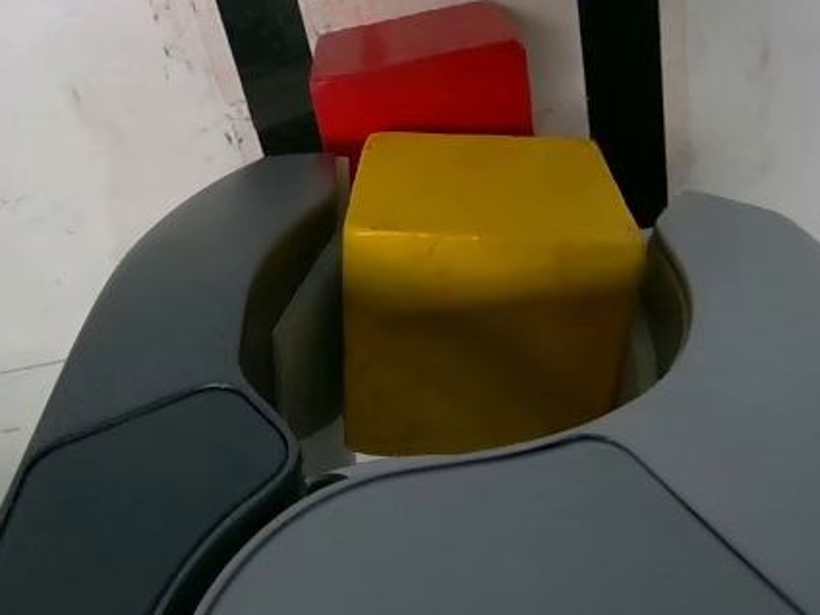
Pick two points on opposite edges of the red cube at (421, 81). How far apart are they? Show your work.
Real span: about 4.1 cm
Edge pixels: (311, 99), (527, 64)
Span in the image = sqrt((527 - 311)^2 + (99 - 64)^2) = 219 px
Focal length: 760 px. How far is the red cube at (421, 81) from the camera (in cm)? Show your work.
Depth = focal length * real span / span in the image = 760 * 4.1 / 219 = 14.2 cm
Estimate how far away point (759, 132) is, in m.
0.184
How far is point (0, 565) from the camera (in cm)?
6.4
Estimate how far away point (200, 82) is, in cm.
17.9
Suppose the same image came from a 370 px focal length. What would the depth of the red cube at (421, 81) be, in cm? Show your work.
Depth = focal length * real span / span in the image = 370 * 4.1 / 219 = 6.9 cm
